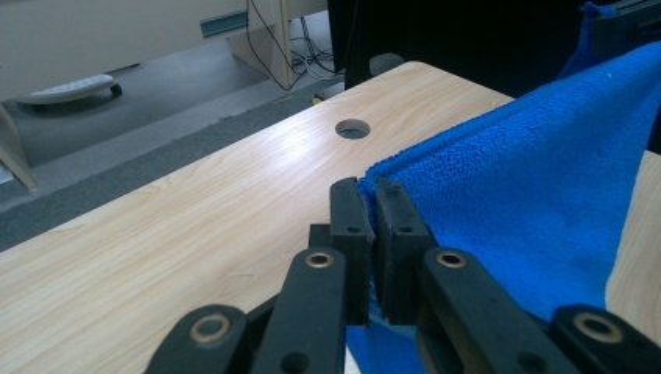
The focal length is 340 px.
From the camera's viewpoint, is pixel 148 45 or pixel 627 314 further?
pixel 148 45

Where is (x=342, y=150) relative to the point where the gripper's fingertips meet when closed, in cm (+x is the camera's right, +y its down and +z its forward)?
(0.5, -5.5, 33.0)

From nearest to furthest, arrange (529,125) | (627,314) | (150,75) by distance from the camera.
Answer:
(529,125) → (627,314) → (150,75)

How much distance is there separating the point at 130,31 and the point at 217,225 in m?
1.19

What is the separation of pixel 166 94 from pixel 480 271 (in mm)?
1883

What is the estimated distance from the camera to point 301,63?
189.3 cm

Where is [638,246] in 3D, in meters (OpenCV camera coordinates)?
(0.307, 0.060, 0.335)

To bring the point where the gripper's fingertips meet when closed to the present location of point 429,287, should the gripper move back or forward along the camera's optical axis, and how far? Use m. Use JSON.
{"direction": "back", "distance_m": 0.047}

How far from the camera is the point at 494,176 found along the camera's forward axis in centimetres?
13.8

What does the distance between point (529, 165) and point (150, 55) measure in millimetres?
1448

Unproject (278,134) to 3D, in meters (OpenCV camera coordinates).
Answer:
(-0.073, -0.073, 0.470)

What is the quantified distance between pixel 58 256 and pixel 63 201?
3.514 feet

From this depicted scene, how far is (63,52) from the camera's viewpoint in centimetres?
111.0

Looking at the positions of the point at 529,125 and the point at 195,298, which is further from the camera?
the point at 195,298

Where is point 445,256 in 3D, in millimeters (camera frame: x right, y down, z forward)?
(24, 15, 71)

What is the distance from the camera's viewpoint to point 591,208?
0.17 meters

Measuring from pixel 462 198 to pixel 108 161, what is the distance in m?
1.51

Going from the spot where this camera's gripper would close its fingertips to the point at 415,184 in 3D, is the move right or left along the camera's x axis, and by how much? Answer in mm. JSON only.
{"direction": "right", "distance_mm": 19}

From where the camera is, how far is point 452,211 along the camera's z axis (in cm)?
13.1

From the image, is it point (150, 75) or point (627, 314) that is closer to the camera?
point (627, 314)

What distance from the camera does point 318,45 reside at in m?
2.01

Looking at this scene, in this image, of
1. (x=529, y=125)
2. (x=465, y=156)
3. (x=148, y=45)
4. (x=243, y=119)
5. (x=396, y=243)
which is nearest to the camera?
(x=396, y=243)

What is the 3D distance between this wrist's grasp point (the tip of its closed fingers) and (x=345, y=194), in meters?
0.02

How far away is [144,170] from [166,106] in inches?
18.11

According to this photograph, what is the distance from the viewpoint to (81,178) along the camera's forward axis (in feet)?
4.11

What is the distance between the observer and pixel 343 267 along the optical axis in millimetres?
68

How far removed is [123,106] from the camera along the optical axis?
1598 millimetres
